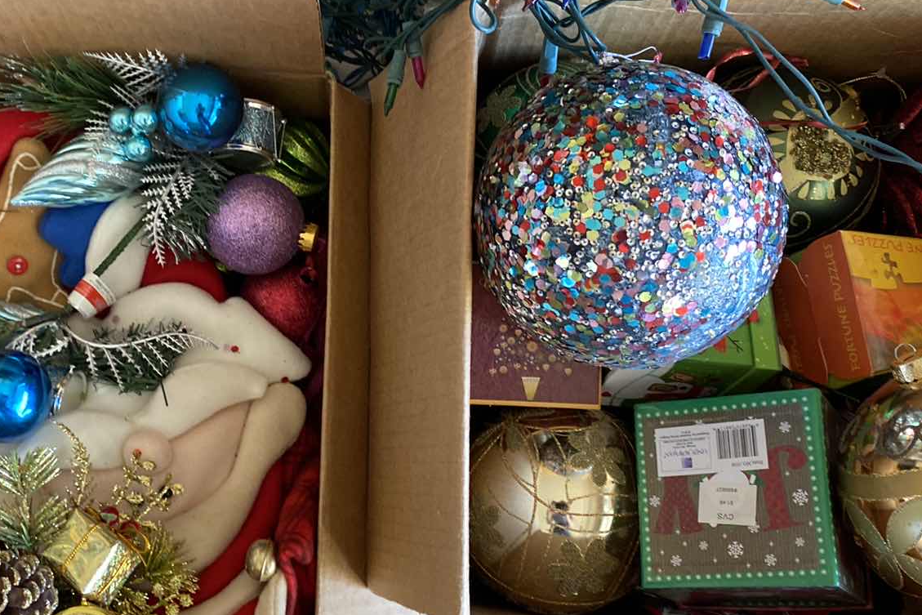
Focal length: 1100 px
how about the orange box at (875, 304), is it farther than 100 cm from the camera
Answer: No.
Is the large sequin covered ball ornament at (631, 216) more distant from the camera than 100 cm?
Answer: No.
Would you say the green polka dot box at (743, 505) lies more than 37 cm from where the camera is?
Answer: Yes.
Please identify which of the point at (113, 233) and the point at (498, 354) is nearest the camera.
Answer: The point at (498, 354).
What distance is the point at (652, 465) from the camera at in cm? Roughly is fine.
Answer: 58 cm.
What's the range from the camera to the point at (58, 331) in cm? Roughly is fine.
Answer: 65 cm.
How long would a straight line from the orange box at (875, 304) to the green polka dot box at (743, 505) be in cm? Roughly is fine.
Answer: 14 cm.
